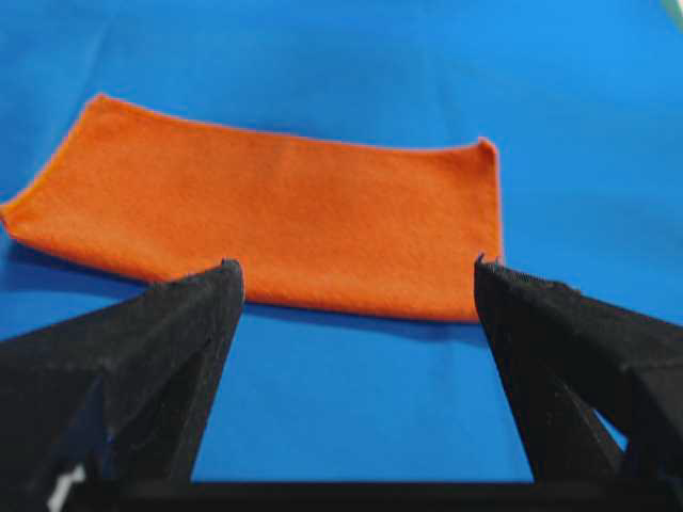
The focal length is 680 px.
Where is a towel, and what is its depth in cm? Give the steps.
Position in the image: (279, 213)
Edges: (32, 182), (500, 235)
Apparent size = sqrt((500 - 32)^2 + (235 - 182)^2) = 471 px
True size: about 29.9 cm
Distance = focal length * true size / apparent size = 680 * 29.9 / 471 = 43.2 cm
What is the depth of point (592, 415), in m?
0.130
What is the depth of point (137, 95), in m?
0.517
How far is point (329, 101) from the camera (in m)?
0.528
